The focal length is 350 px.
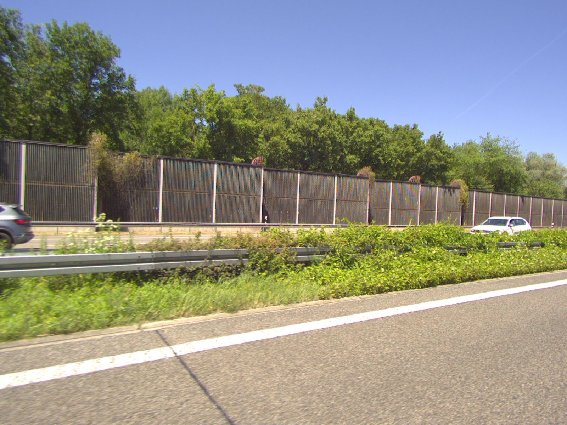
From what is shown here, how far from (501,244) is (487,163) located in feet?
155

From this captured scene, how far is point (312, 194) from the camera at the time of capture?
3301cm

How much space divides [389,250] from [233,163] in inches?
837

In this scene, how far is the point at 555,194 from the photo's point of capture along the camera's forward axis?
64.5 m

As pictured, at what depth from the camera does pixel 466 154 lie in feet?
157

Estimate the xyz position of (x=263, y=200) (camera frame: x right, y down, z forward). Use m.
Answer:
(-1.76, -0.99, 31.05)

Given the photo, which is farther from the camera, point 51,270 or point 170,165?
point 170,165

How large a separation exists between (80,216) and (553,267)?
15.8 m

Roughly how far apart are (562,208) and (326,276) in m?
75.1

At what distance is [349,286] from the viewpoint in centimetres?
686

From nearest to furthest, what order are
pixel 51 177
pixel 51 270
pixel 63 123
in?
pixel 51 270 < pixel 51 177 < pixel 63 123

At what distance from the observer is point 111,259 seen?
18.8 feet

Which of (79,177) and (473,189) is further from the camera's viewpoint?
(473,189)

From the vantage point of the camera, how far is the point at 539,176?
67.3m

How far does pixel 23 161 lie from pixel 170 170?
348 inches

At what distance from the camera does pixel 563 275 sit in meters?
9.45

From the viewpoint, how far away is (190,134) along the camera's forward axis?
31.2 meters

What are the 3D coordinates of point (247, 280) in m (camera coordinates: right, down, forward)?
(-0.69, 1.26, 6.73)

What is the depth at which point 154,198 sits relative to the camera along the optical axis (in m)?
25.7

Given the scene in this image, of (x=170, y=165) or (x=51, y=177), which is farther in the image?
(x=170, y=165)

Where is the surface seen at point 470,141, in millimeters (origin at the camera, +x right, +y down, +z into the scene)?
(27771, -10172, 52056)

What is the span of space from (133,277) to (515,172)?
61135mm

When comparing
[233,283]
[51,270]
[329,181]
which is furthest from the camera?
[329,181]
